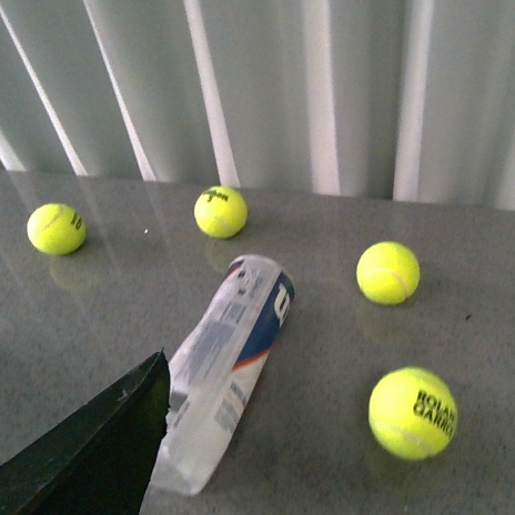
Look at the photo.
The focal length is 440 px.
If this image is rotated 90 degrees counterclockwise, would the ball end up below or above the gripper?
above

In the picture, is moving to the ball from the centre a move away from or towards the left edge?
away from

